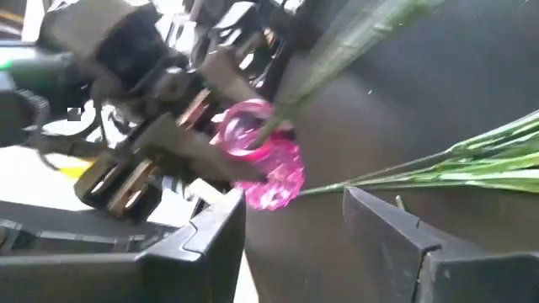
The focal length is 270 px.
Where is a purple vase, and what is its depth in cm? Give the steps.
Location: (275, 156)
Edges: (243, 102), (281, 207)
Size in pixels = sqrt((281 - 243)^2 + (207 - 102)^2) = 112 px
Real size: about 7.8 cm
Distance from the camera = focal length * real size / size in pixels = 270 * 7.8 / 112 = 18.8 cm
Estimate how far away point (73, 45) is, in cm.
15.9
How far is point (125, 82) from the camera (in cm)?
18.0
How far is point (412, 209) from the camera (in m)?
0.25
